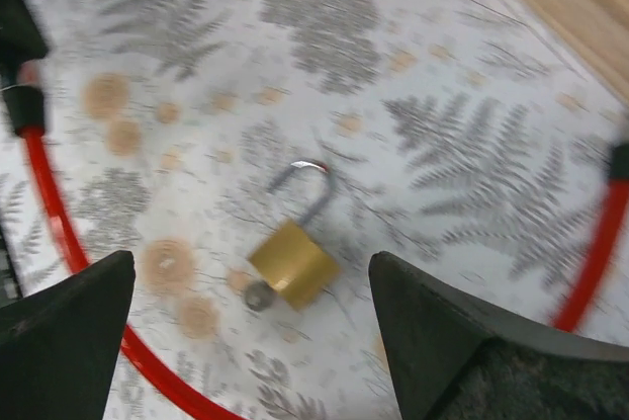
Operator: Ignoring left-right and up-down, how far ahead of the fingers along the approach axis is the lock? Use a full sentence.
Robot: Along the tool axis, the lock sits beyond the tool tip by 0.071 m.
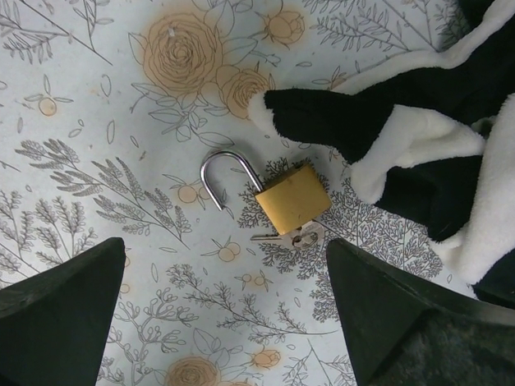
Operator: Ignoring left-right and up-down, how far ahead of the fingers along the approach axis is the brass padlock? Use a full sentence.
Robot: Along the tool axis, the brass padlock sits beyond the tool tip by 0.051 m.
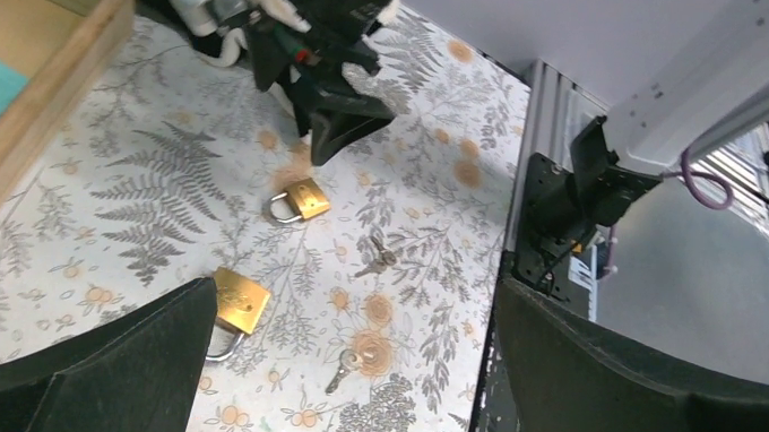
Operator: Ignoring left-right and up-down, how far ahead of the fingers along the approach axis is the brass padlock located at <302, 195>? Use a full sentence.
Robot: Along the tool axis, the brass padlock located at <302, 195> sits beyond the tool tip by 0.233 m.
